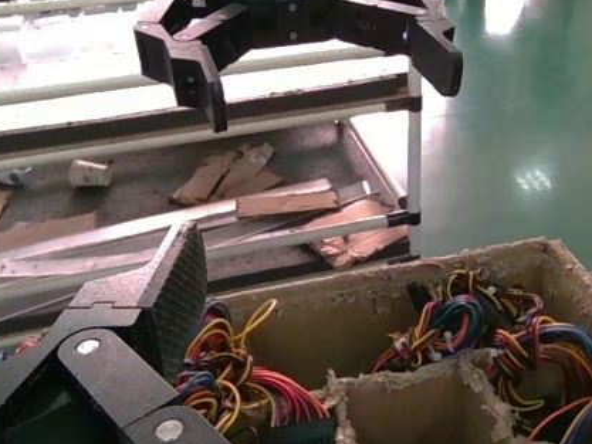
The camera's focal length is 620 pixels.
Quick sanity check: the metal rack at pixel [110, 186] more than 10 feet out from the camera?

No.

